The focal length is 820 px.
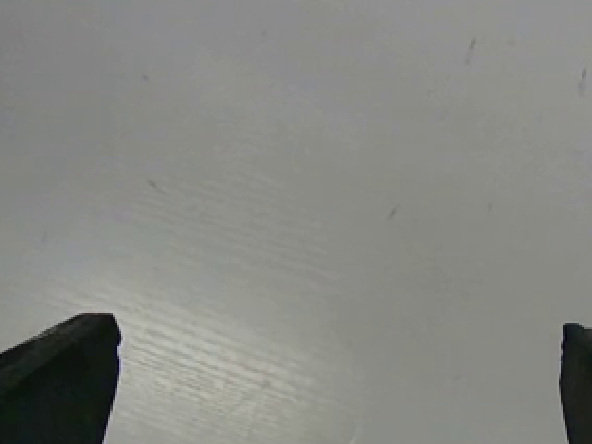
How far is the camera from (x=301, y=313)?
388 mm

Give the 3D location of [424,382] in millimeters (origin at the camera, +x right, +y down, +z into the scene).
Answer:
(61, 76, 383)

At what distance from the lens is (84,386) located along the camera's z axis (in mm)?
137

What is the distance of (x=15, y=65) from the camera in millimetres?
412

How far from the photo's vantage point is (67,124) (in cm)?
40.5

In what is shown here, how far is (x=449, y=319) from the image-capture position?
392mm

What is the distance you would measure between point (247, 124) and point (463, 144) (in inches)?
4.36

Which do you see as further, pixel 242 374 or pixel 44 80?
pixel 44 80

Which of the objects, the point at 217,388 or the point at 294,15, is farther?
the point at 294,15

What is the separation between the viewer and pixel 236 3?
16.92 inches

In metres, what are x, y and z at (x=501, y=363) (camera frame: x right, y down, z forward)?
(0.099, 0.069, 0.388)

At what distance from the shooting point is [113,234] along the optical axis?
0.39 metres

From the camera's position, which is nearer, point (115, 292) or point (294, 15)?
point (115, 292)

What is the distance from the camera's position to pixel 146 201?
397mm

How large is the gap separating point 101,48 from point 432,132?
171 mm

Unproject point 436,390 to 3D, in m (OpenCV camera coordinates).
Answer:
(0.067, 0.080, 0.382)

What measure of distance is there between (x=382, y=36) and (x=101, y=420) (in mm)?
324

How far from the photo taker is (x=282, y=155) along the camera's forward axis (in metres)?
0.41

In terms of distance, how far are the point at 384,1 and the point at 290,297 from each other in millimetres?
168

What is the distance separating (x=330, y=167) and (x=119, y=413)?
0.501 ft
